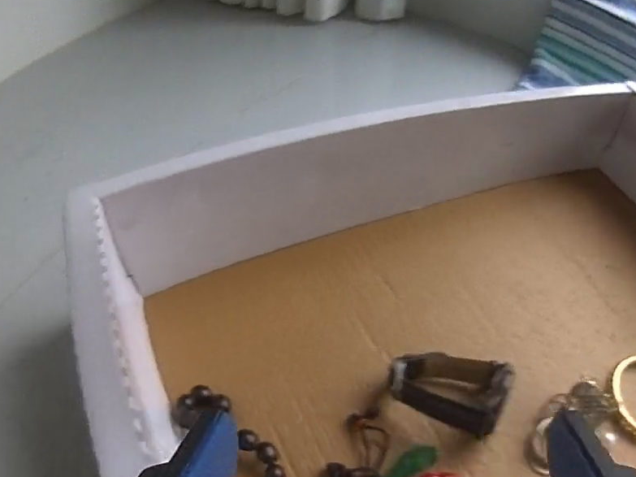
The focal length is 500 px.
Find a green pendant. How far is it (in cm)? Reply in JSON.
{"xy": [410, 463], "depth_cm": 26.5}
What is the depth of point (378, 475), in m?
0.257
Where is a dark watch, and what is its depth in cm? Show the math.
Location: (450, 392)
Edges: (389, 366), (504, 405)
Apparent size = sqrt((504 - 389)^2 + (405 - 366)^2) = 121 px
Physical size ≈ 6.7 cm
Depth = focal length * physical size / apparent size = 500 * 6.7 / 121 = 27.7 cm
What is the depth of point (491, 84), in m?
0.576
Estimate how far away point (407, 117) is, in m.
0.317
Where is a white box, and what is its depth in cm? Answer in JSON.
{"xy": [311, 171], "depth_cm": 31.3}
